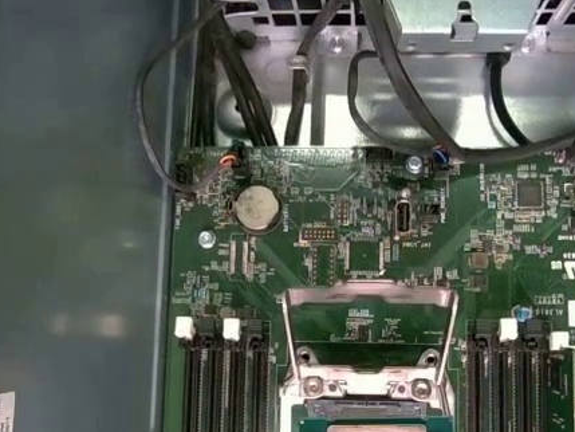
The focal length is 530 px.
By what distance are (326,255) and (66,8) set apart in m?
0.135

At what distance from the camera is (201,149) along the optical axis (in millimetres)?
259

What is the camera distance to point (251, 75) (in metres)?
0.272

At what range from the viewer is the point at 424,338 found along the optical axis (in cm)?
22.6

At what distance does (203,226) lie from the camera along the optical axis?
251 mm

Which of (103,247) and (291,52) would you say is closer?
(103,247)

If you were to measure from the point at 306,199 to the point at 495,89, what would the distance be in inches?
4.05

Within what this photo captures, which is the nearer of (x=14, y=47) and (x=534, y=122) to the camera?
(x=14, y=47)

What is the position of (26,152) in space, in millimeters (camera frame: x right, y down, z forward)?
(-69, -16, 148)

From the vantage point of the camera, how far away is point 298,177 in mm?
249

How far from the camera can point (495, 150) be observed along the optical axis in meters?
0.229

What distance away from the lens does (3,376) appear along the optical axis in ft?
0.450

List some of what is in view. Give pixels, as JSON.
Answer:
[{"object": "cpu cover", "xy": [370, 295]}]

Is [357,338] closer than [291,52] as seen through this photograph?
Yes

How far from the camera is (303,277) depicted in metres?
0.239

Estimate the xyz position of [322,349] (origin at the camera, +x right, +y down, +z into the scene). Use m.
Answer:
(0.016, 0.059, 0.231)

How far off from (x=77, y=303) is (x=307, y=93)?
0.154 meters

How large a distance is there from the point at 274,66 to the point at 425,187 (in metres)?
0.102
